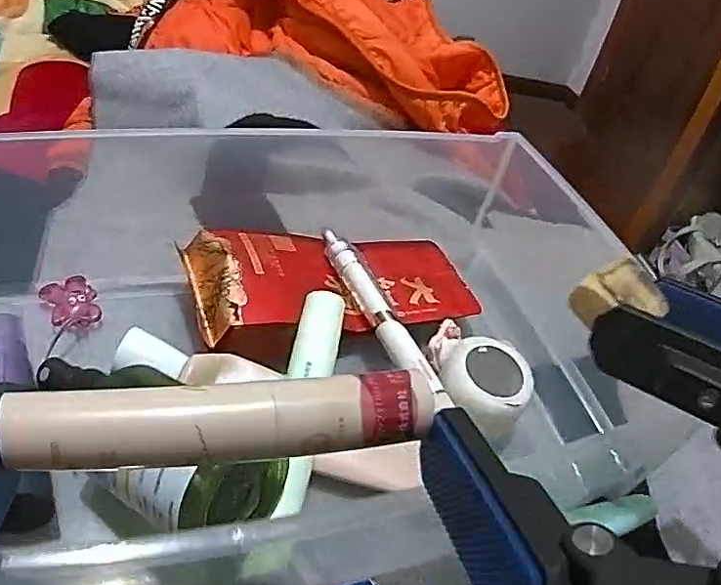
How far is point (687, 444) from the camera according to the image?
27.6 centimetres

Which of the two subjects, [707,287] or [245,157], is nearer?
[245,157]

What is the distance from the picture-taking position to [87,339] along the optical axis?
21.8 centimetres

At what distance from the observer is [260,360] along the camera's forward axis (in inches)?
8.93

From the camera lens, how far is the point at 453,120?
1.670 ft

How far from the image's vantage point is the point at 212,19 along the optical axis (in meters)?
0.49

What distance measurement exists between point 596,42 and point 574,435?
246.6cm

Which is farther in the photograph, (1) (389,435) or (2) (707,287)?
(2) (707,287)

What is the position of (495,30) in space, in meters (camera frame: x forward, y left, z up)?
(2.108, -0.557, 0.974)

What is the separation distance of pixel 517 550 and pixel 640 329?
84 mm

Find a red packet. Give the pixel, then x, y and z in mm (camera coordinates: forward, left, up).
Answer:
(319, 268), at (254, 17, 10)

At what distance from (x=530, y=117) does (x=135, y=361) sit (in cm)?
232.6

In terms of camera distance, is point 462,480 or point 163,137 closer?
point 462,480

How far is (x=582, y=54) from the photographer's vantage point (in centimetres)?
234.6

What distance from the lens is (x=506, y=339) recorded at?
0.29m

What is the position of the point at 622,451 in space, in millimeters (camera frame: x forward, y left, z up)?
(171, -84, -49)

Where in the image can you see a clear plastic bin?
[545,179]

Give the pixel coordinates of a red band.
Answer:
[389,407]

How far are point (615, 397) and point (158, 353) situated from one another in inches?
7.36

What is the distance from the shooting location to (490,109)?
547mm
